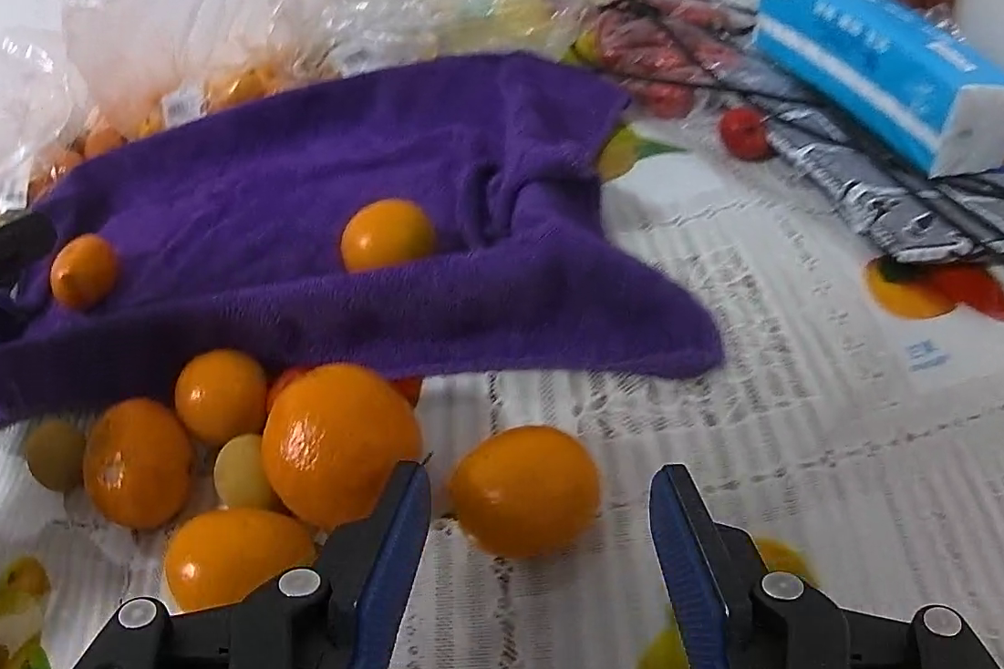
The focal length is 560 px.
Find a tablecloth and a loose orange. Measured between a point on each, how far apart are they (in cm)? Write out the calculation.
Tablecloth: at (894, 445), depth ≈ 14.3 cm
Loose orange: at (523, 491), depth ≈ 12.1 cm
Gap in the image plane ≈ 11.0 cm
Depth gap = 14.3 − 12.1 = 2.2 cm
Total distance = √(gap in the image plane² + depth gap²) = √(11.0² + 2.2²) = 11.2 cm
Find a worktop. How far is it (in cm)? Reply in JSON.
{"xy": [847, 406], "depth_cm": 15.5}
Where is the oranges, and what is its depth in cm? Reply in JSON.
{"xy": [336, 445], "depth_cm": 12.6}
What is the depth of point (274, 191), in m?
0.274
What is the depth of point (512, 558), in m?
0.125
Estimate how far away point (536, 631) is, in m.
0.122
